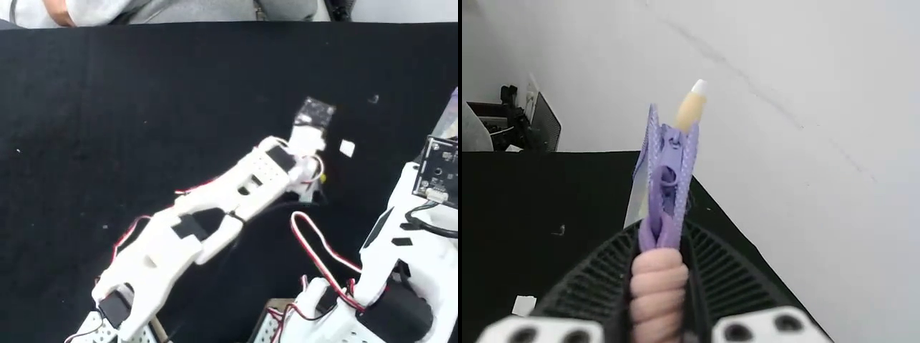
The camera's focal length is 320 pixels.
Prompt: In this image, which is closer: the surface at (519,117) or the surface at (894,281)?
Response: surface at (894,281)

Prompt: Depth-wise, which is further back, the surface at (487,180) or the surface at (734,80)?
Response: surface at (734,80)

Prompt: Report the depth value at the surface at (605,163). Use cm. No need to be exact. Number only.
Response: 58

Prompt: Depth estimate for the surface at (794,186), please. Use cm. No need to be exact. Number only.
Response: 62

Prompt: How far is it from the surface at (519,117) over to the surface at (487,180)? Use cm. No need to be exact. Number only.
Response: 145

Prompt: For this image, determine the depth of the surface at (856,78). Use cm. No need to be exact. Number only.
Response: 52

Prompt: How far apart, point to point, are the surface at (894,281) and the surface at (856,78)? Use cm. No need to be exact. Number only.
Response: 33

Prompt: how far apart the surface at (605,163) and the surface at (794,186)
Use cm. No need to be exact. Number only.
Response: 35

